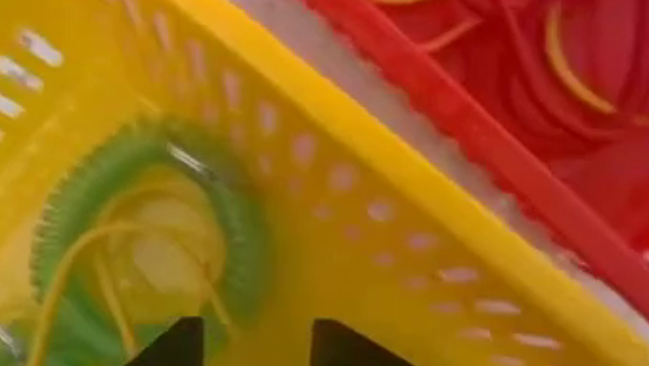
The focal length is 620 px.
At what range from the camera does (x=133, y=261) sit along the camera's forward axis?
0.125m

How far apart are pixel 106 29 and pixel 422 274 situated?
0.074 meters

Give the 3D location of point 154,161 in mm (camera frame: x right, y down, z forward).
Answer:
(-35, -4, 124)

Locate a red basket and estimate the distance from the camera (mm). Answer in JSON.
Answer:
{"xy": [598, 98], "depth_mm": 135}

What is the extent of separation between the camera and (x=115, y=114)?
0.134 meters

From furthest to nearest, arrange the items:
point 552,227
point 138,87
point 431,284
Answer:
1. point 138,87
2. point 431,284
3. point 552,227

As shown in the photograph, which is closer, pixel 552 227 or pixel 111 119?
pixel 552 227

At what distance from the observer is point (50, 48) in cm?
12.4

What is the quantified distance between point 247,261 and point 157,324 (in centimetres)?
2.4

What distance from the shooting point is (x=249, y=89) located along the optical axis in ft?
0.284

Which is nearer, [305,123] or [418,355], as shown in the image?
[305,123]

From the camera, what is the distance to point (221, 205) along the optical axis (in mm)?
123

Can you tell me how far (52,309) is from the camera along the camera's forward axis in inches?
4.77

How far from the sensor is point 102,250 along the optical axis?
12.5cm

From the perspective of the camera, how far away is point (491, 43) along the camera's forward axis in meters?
0.138

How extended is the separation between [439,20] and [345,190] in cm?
5.9

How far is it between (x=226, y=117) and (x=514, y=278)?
5.3cm

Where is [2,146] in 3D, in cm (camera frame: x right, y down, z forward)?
(-7.1, -0.8, 12.8)
